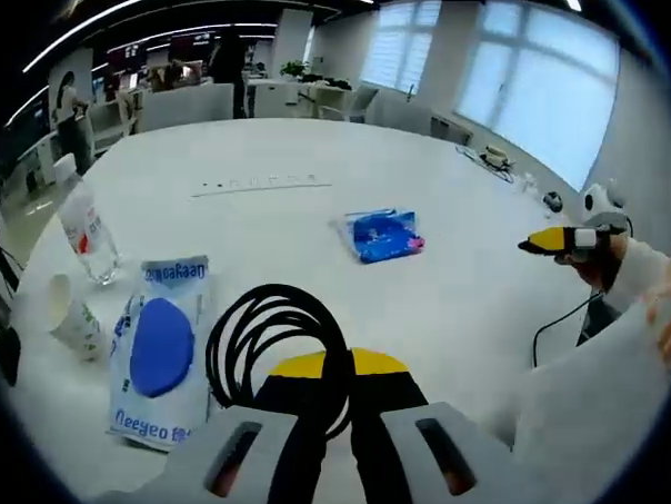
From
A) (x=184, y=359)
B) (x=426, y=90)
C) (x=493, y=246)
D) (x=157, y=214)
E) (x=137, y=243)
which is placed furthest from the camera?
(x=426, y=90)

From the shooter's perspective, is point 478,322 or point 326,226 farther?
point 326,226

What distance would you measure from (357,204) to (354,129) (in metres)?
0.614

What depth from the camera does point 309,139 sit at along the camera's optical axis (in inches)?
27.07

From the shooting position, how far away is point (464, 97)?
75.62 inches

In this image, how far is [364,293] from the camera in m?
0.294

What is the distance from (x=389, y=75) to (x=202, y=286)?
13.189 feet

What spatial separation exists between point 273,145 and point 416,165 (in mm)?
455

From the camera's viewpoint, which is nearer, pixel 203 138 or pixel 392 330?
pixel 392 330

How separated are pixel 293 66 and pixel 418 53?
1825 mm

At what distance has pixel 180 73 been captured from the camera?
56.97 inches

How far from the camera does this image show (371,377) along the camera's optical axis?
0.269ft

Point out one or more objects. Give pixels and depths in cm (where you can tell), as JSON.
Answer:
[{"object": "paper cup", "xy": [74, 319]}, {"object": "white round table", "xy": [310, 205], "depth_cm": 41.3}, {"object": "small blue packet", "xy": [382, 234], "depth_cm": 37.6}, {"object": "coiled black cable", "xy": [274, 338]}, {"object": "white-and-blue pouch", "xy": [160, 349], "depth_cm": 17.1}, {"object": "clear plastic bottle", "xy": [88, 233]}]

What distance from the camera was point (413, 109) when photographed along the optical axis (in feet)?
4.210

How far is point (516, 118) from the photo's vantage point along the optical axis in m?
1.485

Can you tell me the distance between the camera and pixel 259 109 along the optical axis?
8.268 ft

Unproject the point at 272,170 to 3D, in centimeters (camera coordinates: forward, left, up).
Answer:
(48.7, 14.0, 17.9)

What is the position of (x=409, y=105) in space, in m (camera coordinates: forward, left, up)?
(1.263, -0.481, 0.956)
